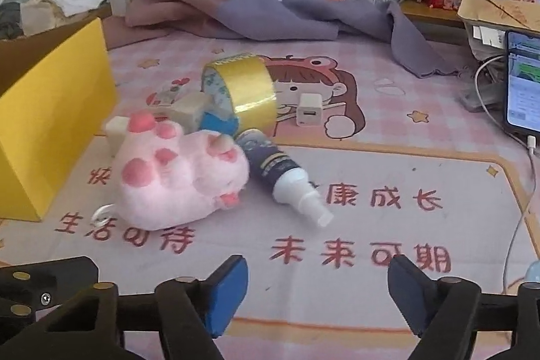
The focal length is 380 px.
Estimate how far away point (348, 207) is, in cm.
31.1
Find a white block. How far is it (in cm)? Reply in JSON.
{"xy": [309, 109], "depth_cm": 38.6}
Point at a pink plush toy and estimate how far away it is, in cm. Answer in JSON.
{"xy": [172, 177], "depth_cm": 24.6}
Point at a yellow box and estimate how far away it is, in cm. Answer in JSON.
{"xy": [13, 114], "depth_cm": 24.1}
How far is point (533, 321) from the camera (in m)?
0.066
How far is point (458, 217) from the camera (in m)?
0.304
